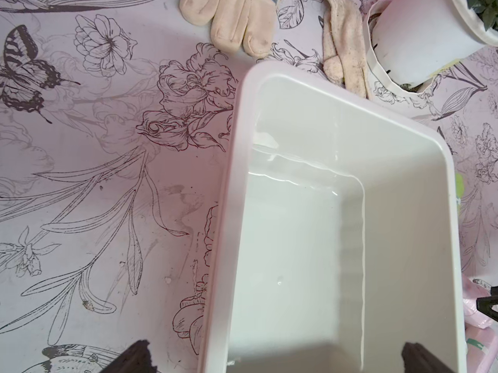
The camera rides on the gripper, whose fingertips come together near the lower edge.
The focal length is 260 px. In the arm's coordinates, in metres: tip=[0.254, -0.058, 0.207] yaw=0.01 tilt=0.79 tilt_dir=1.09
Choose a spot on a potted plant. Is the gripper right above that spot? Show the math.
Potted plant: at (440, 21)
Going straight down, the gripper lands at: (198, 302)
Error right in the picture ~ 0.258 m
Error up in the picture ~ 0.316 m
Picture right, in the arm's axes = (cos(yaw), sin(yaw)) = (cos(0.01), sin(0.01)) = (1.000, 0.010)
Picture up, in the arm's axes = (-sin(yaw), cos(yaw)) = (-0.010, 1.000)
Move = error right * picture right + error up * picture up = 0.258 * (1.000, 0.010) + 0.316 * (-0.010, 1.000) = (0.255, 0.319) m
Target = tip + move = (0.254, -0.058) + (0.255, 0.319) = (0.509, 0.261) m
Distance to move = sqrt(0.255**2 + 0.319**2) = 0.408 m
Lined up (within 0.02 m)? 0.408 >= 0.02, so no
